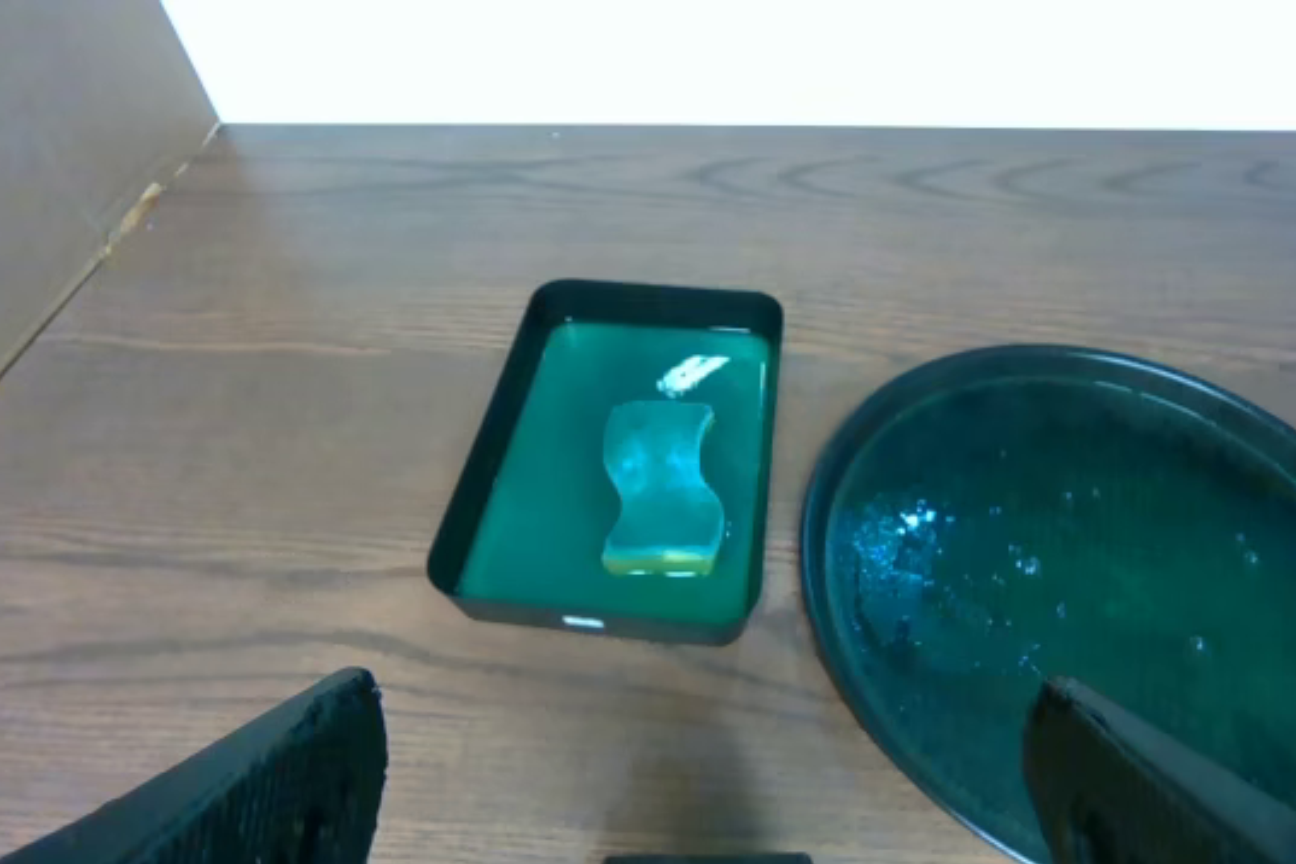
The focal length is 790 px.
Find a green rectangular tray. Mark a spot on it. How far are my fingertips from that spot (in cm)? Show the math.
Where the fingertips would meet: pixel (698, 712), depth ≈ 9.5 cm
Green rectangular tray: pixel (606, 341), depth ≈ 60.1 cm
Ahead = object depth - fingertip depth = 60.1 - 9.5 = 50.6 cm
Right of the fingertips ≈ -7.5 cm
Down from the fingertips ≈ -10.5 cm
Straight-line distance = √(ahead² + right² + down²) = √(50.6² + (-7.5)² + (-10.5)²) = 52.2 cm
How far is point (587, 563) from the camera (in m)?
0.477
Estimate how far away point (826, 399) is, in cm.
56.5
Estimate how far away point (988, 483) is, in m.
0.510
